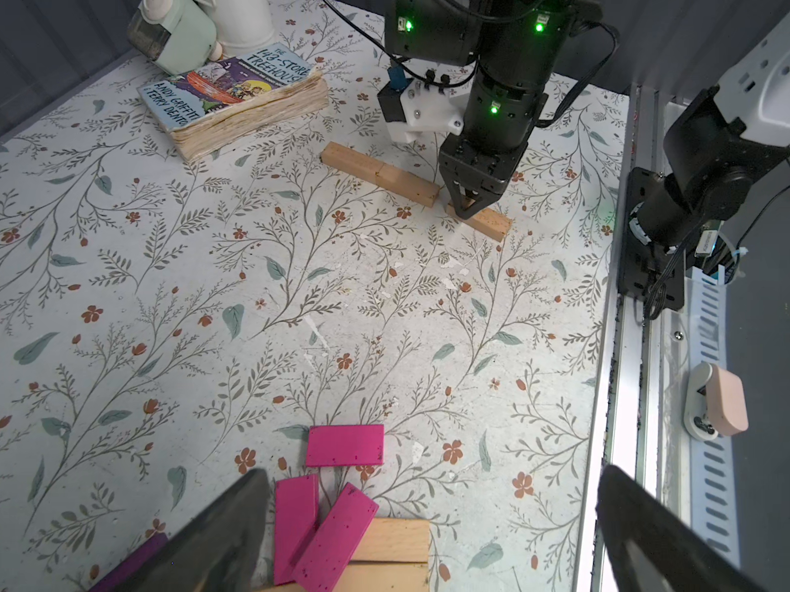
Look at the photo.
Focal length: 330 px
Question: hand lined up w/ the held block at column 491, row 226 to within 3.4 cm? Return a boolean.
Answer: false

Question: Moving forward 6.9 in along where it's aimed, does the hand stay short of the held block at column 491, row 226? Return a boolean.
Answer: true

